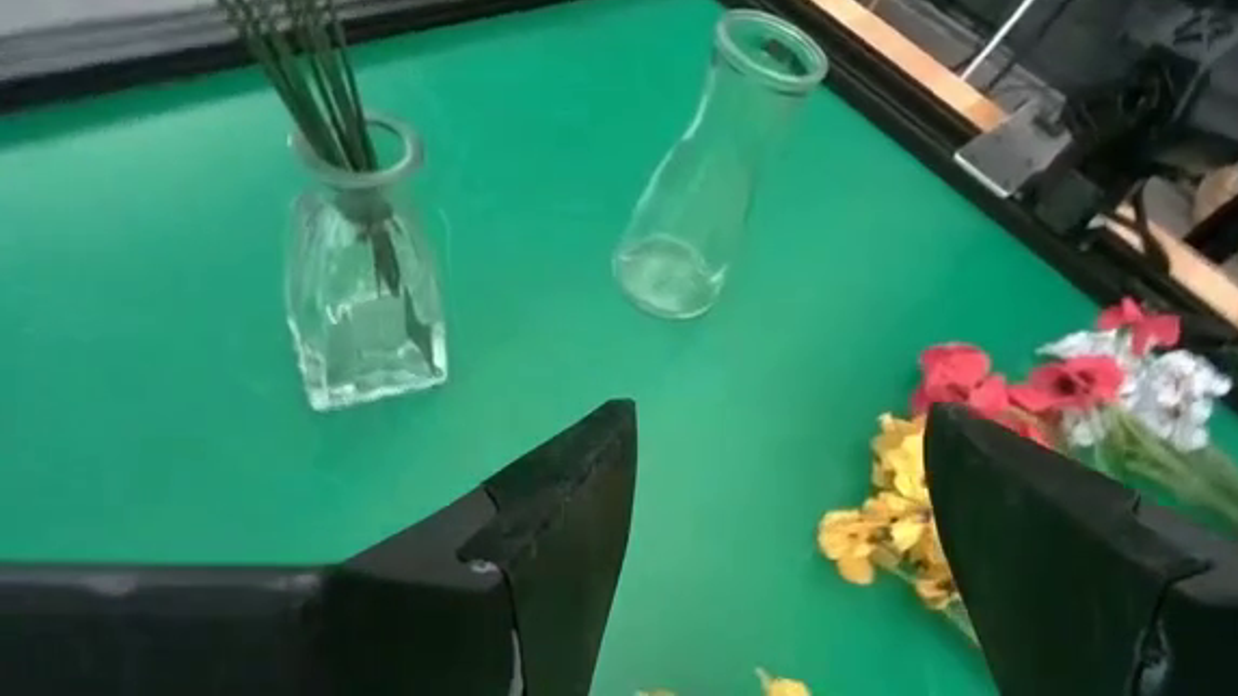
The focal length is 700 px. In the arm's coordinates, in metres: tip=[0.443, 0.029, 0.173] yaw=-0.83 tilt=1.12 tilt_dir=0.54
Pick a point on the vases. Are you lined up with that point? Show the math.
Vases: at (370, 288)
Going straight down, the gripper lands: below the image
Offset right in the image ≈ -0.082 m
Offset up in the image ≈ 0.097 m
Image right, in the arm's axes = (cos(yaw), sin(yaw)) = (cos(-0.83), sin(-0.83)) = (0.675, -0.738)
Image up, in the arm's axes = (-sin(yaw), cos(yaw)) = (0.738, 0.675)
Move = offset right · image right + offset up · image up = -0.082 · (0.675, -0.738) + 0.097 · (0.738, 0.675) = (0.016, 0.126) m
Goal = tip + move = (0.443, 0.029) + (0.016, 0.126) = (0.459, 0.155) m
Distance to move = √(0.016² + 0.126²) = 0.127 m
Lined up (within 0.02 m)? 0.127 ≥ 0.02, so no
